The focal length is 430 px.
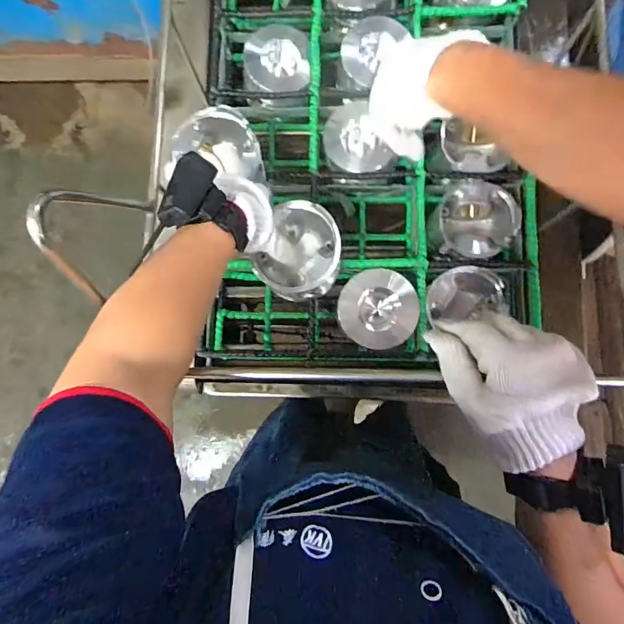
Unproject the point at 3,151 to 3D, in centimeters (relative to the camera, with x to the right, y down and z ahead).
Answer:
(-108.5, -56.4, 151.1)

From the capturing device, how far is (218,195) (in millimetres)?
403

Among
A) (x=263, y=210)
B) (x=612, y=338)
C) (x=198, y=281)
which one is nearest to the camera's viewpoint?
(x=198, y=281)

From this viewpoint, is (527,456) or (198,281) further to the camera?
(198,281)

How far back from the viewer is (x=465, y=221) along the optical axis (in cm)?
64.2

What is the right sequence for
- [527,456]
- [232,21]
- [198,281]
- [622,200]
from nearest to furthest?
[622,200] → [527,456] → [198,281] → [232,21]

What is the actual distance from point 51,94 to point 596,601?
187.8 centimetres

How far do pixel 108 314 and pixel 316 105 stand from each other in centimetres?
46.3

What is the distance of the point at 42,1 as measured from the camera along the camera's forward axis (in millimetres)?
1044

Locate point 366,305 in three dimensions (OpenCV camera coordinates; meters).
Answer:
(0.078, -0.009, 0.610)

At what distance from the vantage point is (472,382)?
0.340 m

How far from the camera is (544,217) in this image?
68.7 cm

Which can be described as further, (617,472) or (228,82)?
(228,82)

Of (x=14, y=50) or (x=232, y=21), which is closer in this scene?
(x=232, y=21)

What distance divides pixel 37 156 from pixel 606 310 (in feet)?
5.820

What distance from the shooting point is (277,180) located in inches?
28.95

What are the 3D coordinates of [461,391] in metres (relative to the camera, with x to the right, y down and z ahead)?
(0.120, 0.063, 0.343)

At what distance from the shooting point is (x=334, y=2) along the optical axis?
2.323ft

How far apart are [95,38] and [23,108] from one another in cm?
53.7

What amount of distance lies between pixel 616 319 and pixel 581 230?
14.1cm

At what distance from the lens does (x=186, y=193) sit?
38.1cm

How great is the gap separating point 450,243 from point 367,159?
0.182 m

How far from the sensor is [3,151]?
1511 mm
